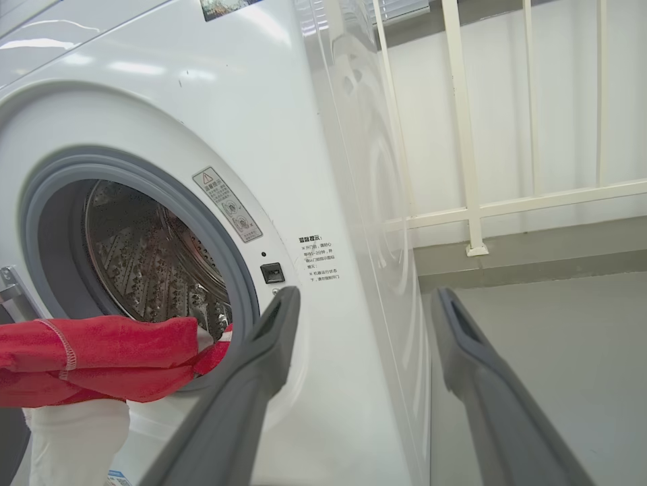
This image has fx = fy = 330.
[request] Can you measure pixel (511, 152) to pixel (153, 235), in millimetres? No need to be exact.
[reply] 1123 mm
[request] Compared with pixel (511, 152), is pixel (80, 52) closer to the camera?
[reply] yes
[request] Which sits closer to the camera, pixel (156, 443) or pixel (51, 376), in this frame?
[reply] pixel (51, 376)
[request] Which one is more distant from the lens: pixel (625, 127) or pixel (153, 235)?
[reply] pixel (625, 127)
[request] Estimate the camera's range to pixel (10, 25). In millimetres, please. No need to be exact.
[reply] 328 mm
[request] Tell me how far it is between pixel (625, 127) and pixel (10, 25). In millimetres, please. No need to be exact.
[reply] 1408 mm
